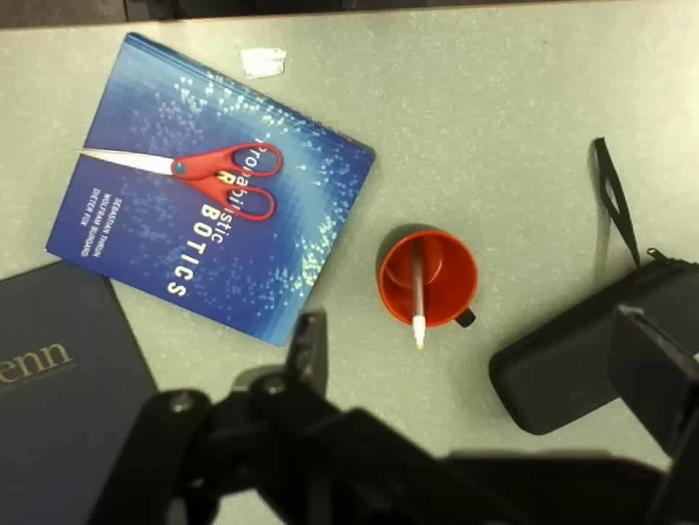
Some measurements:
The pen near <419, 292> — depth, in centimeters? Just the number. 48.7
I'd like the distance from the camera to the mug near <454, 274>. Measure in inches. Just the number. 20.2
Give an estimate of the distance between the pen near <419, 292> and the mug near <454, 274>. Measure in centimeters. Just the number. 4.7
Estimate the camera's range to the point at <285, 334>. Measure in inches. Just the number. 20.8
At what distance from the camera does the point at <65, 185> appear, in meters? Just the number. 0.512
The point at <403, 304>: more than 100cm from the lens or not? No
